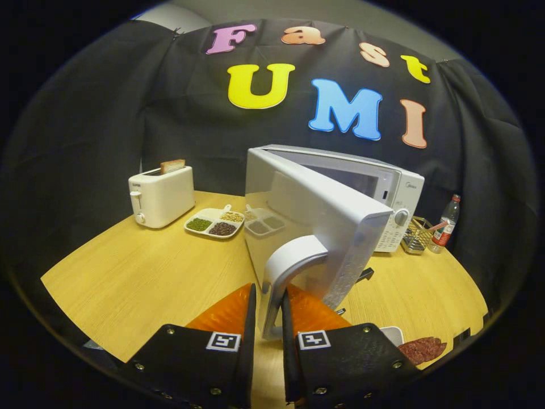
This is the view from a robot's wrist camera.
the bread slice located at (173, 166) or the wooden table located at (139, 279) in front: the wooden table
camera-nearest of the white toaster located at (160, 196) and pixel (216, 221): the white toaster located at (160, 196)
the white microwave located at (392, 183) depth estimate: 348 mm
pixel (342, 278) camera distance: 110 mm
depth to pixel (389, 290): 278 mm
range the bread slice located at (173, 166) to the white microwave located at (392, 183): 574 mm
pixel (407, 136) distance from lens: 651 mm
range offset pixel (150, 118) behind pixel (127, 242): 333 mm
